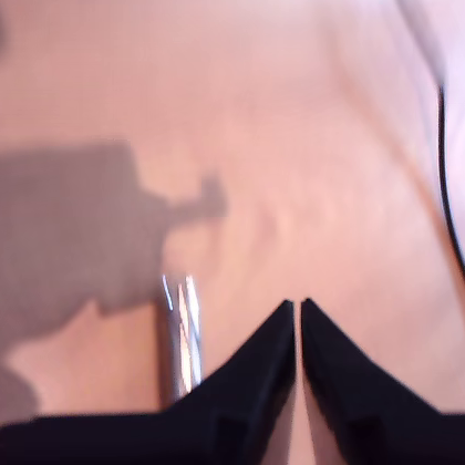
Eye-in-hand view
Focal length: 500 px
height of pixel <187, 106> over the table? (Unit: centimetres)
roughly 0.0 centimetres

